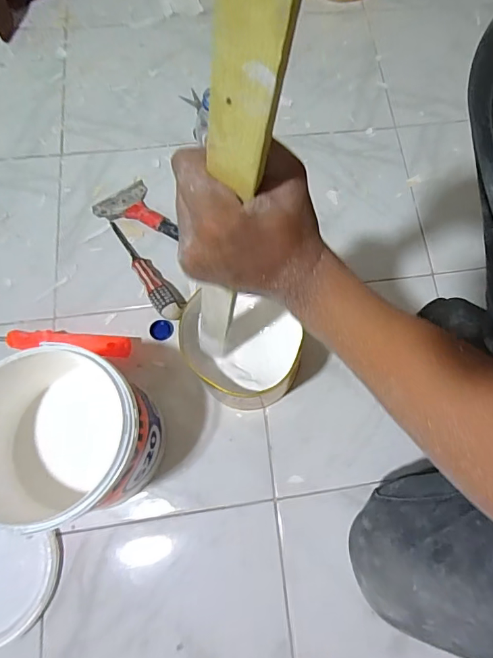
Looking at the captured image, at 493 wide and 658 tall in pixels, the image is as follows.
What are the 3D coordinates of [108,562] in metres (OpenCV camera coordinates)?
(-0.171, 0.299, 0.640)

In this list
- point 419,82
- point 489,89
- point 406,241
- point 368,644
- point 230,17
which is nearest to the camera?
point 230,17

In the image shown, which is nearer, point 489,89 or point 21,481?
point 489,89

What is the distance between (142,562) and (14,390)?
275mm

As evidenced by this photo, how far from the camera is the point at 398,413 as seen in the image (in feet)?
0.949

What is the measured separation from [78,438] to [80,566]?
0.548ft

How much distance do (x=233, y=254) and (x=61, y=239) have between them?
23.37 inches

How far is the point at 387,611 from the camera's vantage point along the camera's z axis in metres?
0.483

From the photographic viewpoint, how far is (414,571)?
0.455 metres

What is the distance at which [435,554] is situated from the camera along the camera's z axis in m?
0.443

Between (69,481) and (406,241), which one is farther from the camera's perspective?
(406,241)

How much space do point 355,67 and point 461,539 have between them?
32.65 inches

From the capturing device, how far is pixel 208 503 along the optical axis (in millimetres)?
645

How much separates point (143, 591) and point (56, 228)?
55.7cm

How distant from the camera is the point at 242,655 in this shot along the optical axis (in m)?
0.595

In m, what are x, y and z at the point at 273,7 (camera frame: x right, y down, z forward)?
(0.011, -0.117, 0.156)

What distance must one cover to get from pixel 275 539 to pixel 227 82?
1.909 feet

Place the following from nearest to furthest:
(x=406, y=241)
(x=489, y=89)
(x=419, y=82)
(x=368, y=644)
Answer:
(x=489, y=89) → (x=368, y=644) → (x=406, y=241) → (x=419, y=82)

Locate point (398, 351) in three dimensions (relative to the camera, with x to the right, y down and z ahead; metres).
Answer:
(0.099, 0.014, 0.280)

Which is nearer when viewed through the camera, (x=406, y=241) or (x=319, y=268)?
(x=319, y=268)

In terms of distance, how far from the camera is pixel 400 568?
1.536 feet

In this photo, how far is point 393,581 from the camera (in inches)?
18.60

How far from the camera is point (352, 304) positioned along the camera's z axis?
290 millimetres
